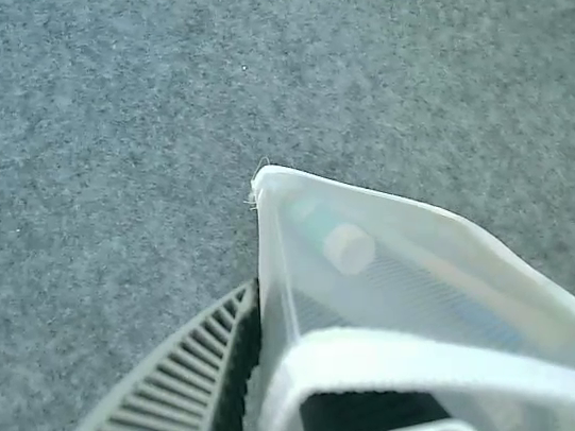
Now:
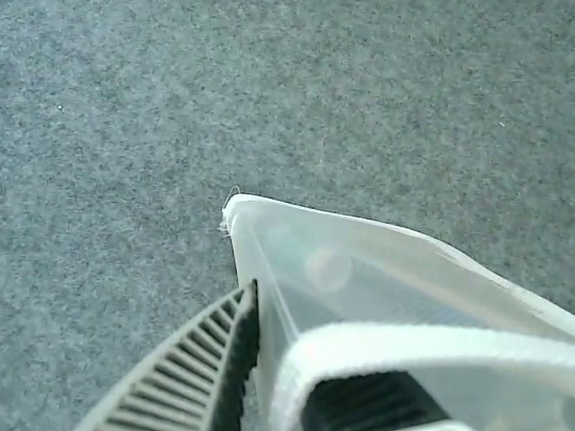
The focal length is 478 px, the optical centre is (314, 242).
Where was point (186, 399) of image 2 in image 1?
on the gripper
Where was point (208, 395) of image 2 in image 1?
on the gripper
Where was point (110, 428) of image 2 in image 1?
on the gripper
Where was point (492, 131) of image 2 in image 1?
out of view
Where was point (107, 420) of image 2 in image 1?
on the gripper
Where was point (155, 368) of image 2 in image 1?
on the gripper
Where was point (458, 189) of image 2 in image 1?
out of view
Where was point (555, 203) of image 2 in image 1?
out of view
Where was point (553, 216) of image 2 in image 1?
out of view
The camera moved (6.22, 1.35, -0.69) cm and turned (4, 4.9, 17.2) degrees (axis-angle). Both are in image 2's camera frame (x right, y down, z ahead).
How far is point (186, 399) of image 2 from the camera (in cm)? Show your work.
Match in image 1: it moves with the camera, so can't triangulate
Estimated depth ≈ 9.1 cm
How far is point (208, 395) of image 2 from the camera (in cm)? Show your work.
Match in image 1: it moves with the camera, so can't triangulate
Estimated depth ≈ 9.2 cm
